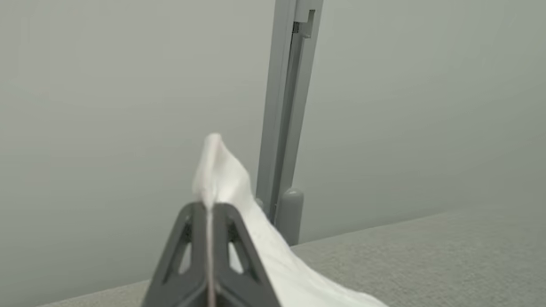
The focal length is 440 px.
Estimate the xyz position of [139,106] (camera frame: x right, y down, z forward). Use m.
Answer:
(-0.132, -0.047, 0.426)

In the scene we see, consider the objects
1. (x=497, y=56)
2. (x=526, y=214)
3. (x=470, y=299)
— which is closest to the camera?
(x=470, y=299)

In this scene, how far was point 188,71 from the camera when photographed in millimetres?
439

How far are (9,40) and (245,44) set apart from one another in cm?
22.5

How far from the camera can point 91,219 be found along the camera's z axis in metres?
0.451

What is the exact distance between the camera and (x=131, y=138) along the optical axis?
43.6 centimetres

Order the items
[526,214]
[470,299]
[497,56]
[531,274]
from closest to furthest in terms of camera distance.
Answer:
[470,299]
[531,274]
[526,214]
[497,56]

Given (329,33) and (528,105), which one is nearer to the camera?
(329,33)

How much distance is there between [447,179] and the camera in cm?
70.5

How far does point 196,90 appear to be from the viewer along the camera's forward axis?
45.3 cm

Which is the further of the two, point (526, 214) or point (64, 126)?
point (526, 214)

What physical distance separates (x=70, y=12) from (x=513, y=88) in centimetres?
60.7

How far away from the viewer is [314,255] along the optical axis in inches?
14.18

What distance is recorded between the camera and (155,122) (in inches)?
17.40

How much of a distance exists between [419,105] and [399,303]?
14.14 inches

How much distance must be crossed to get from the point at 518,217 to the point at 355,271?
0.783 ft

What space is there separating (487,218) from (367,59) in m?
0.224

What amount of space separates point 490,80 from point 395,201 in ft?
0.699

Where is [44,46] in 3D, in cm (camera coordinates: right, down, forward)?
(-19.7, -9.4, 36.2)

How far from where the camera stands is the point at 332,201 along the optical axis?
0.624m

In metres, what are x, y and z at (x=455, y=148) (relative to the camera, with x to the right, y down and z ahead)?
(0.273, -0.006, 0.679)

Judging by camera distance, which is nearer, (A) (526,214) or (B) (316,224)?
(A) (526,214)

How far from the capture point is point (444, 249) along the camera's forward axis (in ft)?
1.295
